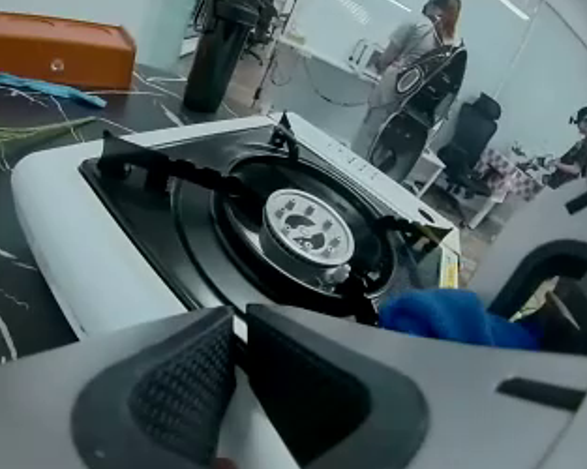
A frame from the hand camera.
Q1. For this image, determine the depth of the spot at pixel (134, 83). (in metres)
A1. 0.399 metres.

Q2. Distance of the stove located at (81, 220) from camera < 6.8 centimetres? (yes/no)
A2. no

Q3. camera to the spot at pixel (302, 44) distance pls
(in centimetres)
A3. Close to 195.8 centimetres.

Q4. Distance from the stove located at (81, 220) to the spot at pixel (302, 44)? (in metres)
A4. Just about 2.396 metres.

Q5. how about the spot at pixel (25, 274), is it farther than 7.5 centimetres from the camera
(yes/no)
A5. yes

